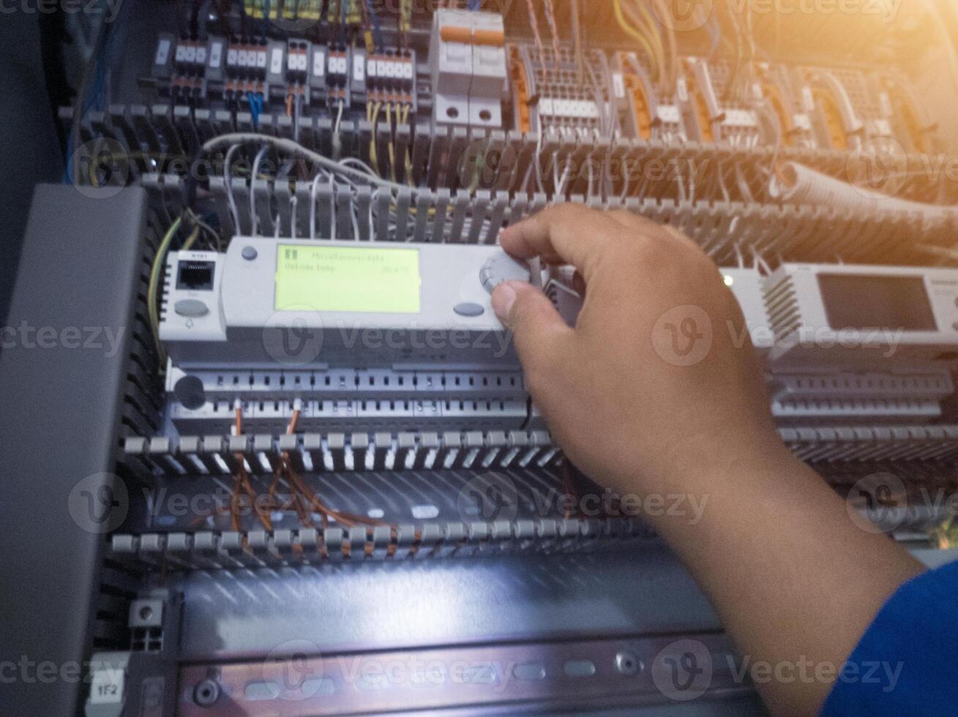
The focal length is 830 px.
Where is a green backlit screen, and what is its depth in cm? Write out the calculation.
Position in the image: (347, 279)
Edge pixels: (277, 275), (418, 282)
Size in pixels = √((418 - 277)² + (282 - 275)²) = 141 px
Physical size ≈ 7.5 cm
Depth = focal length × physical size / size in pixels = 830 × 7.5 / 141 = 44.1 cm
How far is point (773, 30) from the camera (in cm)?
64.8
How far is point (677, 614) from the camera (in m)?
0.494
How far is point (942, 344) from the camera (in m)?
0.481
